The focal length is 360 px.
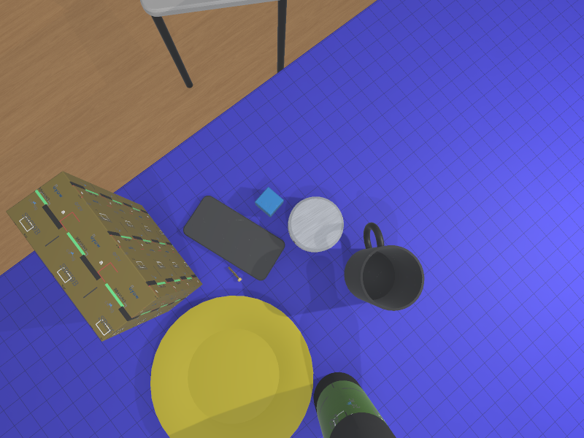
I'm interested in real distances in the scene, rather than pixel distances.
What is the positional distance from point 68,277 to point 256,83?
4.268 ft

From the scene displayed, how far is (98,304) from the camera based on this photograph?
342 millimetres

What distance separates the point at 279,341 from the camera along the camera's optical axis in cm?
54.4

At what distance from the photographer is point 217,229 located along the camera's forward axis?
56.2 centimetres

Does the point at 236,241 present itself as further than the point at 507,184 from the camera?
No

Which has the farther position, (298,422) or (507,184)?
(507,184)

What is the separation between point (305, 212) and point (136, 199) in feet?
0.885

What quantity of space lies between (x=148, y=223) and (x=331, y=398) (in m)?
0.350

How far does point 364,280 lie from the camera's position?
0.567 meters

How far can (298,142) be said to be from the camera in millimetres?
594

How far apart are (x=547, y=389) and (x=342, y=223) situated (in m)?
0.418

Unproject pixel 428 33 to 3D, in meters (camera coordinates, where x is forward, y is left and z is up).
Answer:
(0.629, -0.239, 0.327)

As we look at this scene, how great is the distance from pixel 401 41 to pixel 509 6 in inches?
8.41

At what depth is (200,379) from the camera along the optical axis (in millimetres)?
538

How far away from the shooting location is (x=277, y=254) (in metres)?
0.562

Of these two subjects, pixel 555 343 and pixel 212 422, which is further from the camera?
pixel 555 343

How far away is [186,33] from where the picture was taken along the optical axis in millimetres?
1499

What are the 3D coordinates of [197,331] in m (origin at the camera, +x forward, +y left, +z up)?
(0.540, 0.143, -0.169)

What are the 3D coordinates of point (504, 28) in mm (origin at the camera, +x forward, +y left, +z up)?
(637, -379, 339)

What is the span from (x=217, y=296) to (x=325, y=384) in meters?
0.208

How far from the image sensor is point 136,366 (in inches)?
21.24
